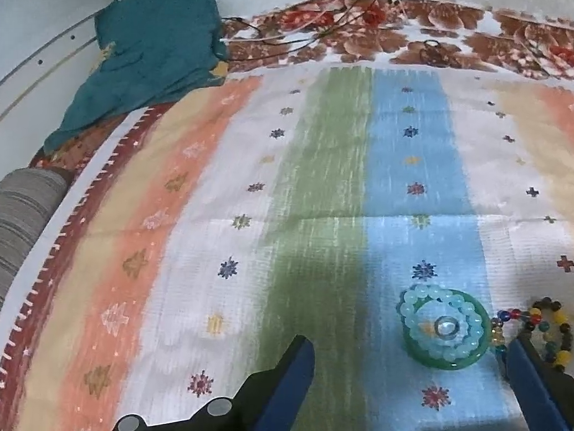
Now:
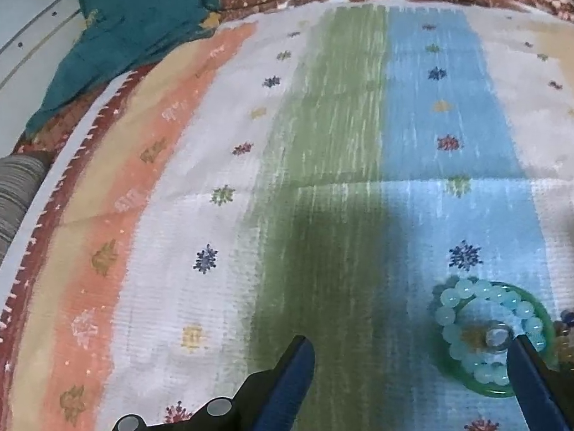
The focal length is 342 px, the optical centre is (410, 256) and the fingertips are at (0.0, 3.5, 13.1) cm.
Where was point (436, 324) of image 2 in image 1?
[401, 316]
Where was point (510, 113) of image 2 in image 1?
[467, 164]
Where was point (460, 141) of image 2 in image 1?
[425, 187]
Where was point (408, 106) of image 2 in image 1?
[386, 160]
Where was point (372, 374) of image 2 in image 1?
[353, 347]
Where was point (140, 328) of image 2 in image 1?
[169, 318]
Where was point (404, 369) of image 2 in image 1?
[377, 347]
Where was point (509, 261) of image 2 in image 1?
[457, 274]
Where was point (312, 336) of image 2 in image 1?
[309, 327]
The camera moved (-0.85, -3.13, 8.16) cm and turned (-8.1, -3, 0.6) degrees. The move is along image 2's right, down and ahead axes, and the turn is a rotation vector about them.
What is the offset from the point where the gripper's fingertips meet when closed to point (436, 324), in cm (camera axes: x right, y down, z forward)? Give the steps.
In image 1: (401, 316)
Lens distortion: small
Corrected for the turn = (401, 316) rotated by (8.1, 3, -0.6) degrees = (419, 267)
Disparity in y = 267 − 324 = -57 px
Pixels from centre = 267 − 256 = 11 px
Depth = (focal length × move down − pixels from centre × move ahead) ÷ disparity = (342 × (-3.13) − 11 × 8.16) ÷ (-57) = (-1070.46 − 89.76) ÷ (-57) = -1160.22 ÷ (-57) = 20.4 cm
Right of the camera = (x − centre x) × depth ÷ focal length = (436 − 410) × 20.4 ÷ 342 = 1.6 cm
Down from the camera = (y − centre y) × depth ÷ focal length = (324 − 256) × 20.4 ÷ 342 = 4.1 cm
From the fingertips = (right, down, depth) − fingertips = (1.6, 4.1, 20.4) − (0.0, 3.5, 13.1) = (1.6, 0.6, 7.3) cm
Between the fingers? no
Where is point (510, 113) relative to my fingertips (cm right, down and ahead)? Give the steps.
In image 1: (467, 164)
Lens distortion: too large to triangulate
Estimated depth ≈ 30.7 cm
Right of the camera ≈ 9.9 cm
Down from the camera ≈ -14.2 cm
From the fingertips = (right, down, depth) − fingertips = (9.9, -14.2, 30.7) − (0.0, 3.5, 13.1) = (9.9, -17.7, 17.6) cm
Between the fingers? no
